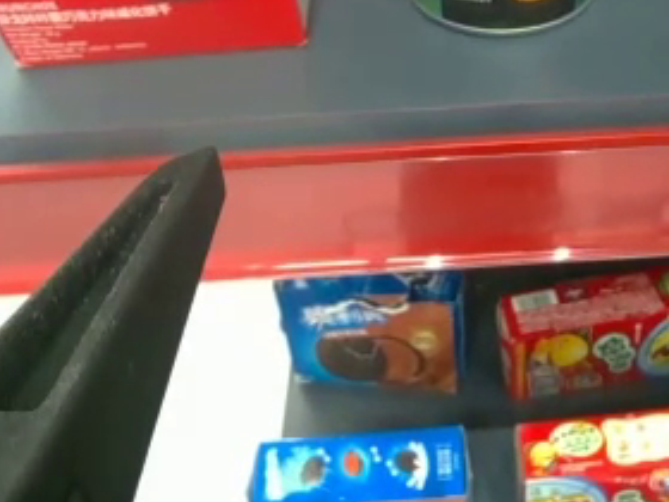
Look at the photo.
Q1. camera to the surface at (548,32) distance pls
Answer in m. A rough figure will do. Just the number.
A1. 0.24

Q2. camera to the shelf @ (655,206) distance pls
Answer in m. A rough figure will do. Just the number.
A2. 0.22

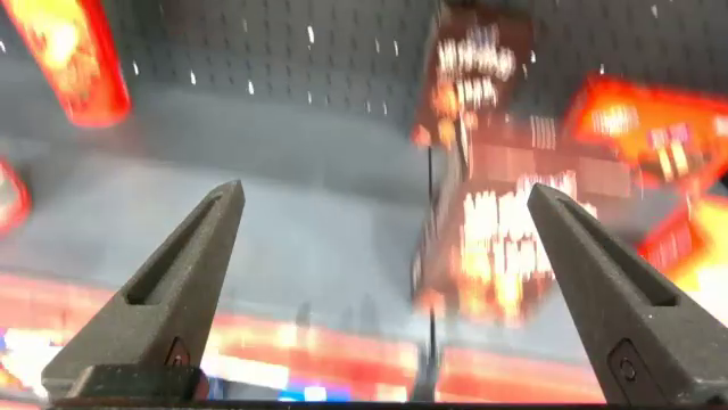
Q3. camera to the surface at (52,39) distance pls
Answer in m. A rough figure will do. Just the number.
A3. 0.35

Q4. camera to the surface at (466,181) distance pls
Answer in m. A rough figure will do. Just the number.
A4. 0.20

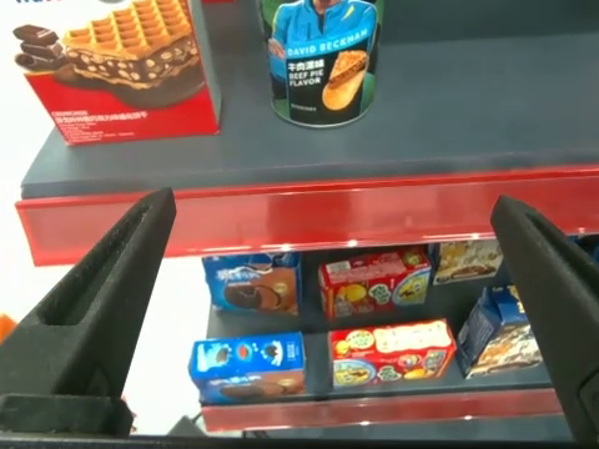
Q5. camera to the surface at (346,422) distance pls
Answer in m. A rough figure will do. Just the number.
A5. 0.52

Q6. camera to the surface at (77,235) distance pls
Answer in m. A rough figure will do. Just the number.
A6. 0.23

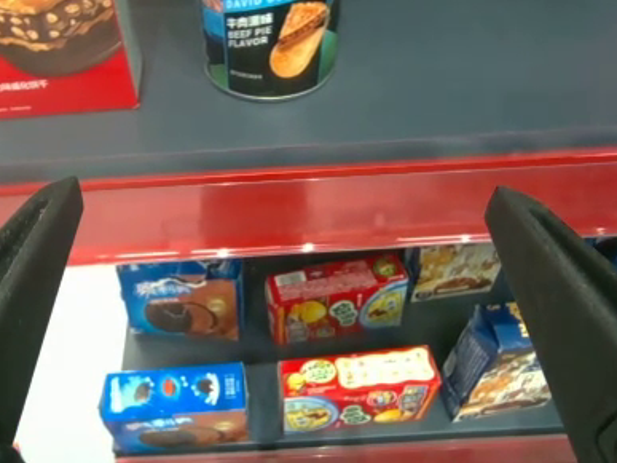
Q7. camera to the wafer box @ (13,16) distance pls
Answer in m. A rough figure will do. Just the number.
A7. 0.19

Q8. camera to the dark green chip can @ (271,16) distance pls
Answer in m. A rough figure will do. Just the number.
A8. 0.22

